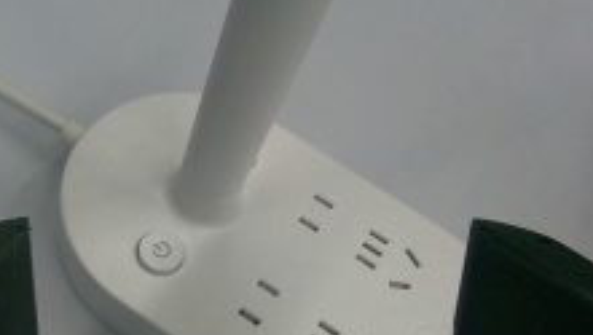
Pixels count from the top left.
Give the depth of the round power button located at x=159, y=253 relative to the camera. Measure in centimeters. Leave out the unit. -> 18.6
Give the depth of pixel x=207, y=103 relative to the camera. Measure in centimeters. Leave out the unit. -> 16.0
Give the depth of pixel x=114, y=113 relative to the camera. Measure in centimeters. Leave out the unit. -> 21.4
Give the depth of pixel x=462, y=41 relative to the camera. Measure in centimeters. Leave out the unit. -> 36.3
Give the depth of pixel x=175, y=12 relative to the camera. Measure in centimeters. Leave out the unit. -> 30.1
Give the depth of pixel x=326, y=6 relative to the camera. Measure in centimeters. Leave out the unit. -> 13.5
